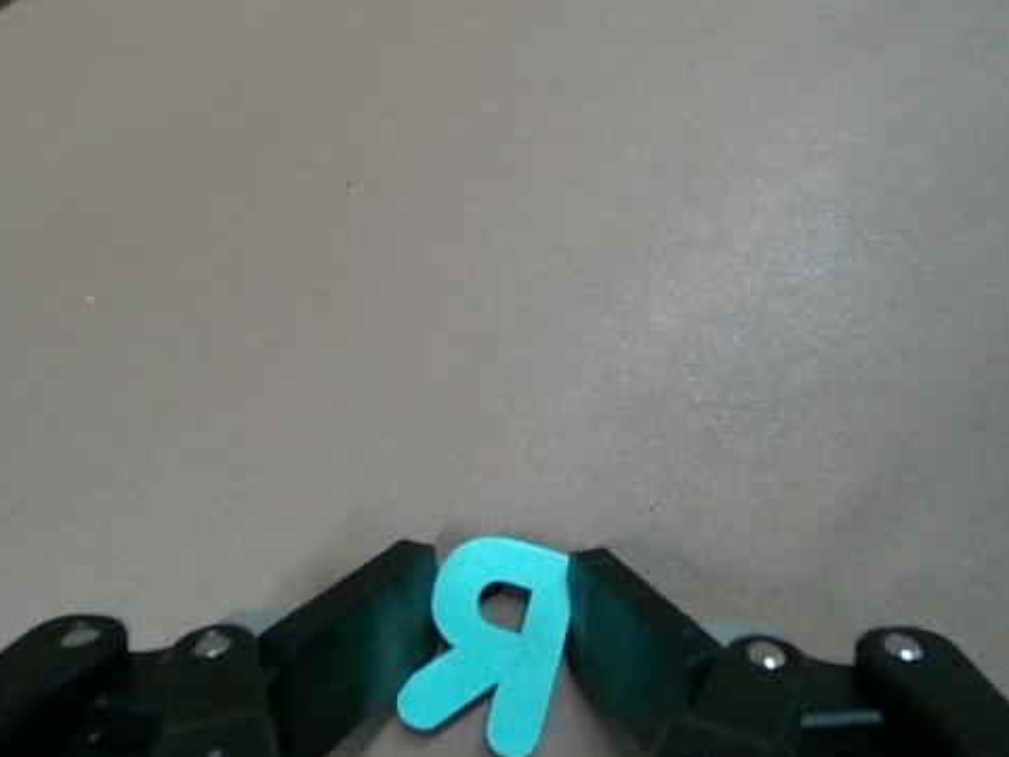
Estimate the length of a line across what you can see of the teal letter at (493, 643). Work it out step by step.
Actual size ≈ 2.3 cm
Edge pixels: (436, 625), (560, 665)
Apparent size = √((560 - 436)² + (665 - 625)²) = 130 px
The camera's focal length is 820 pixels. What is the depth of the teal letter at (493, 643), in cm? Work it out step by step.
Distance from the camera = focal length × actual size / apparent size = 820 × 2.3 / 130 = 14.5 cm
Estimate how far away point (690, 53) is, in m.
0.20
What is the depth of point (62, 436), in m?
0.17
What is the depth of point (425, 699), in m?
0.14
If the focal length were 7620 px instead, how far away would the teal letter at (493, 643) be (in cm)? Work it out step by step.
Distance from the camera = focal length × actual size / apparent size = 7620 × 2.3 / 130 = 134.8 cm
